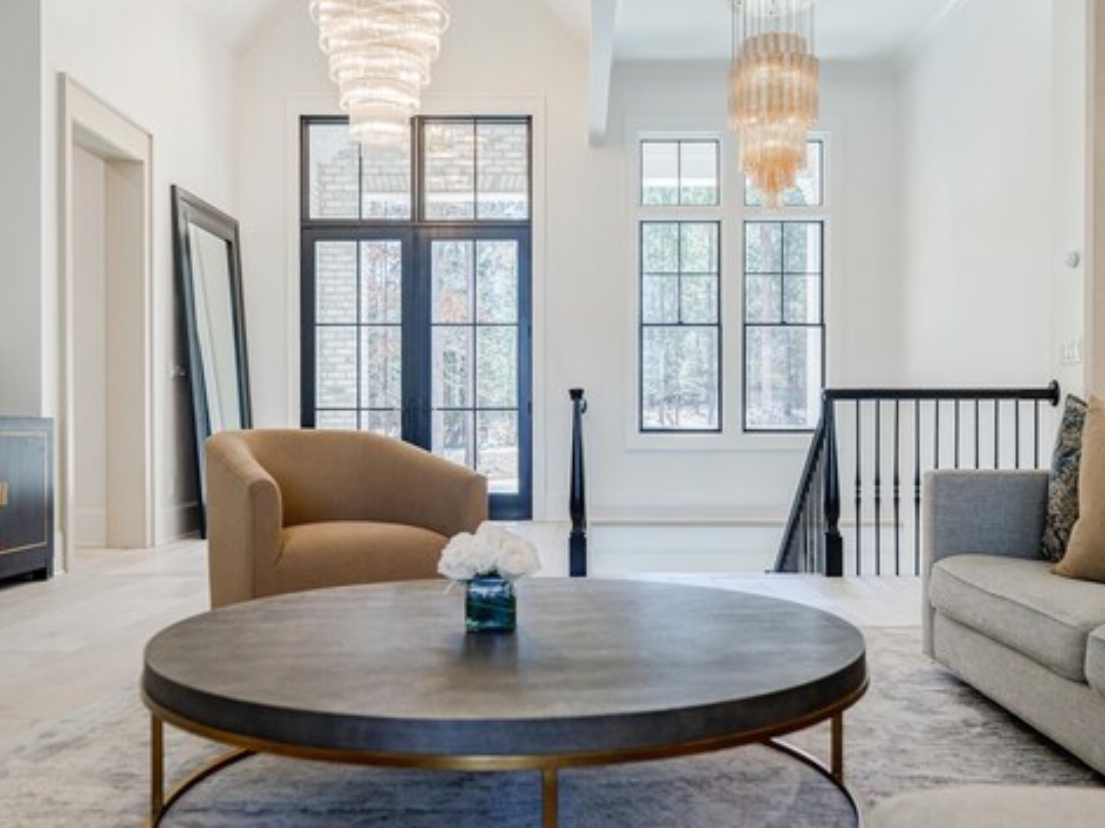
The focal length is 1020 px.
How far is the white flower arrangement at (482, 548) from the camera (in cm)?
183.3
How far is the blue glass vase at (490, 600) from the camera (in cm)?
186.6
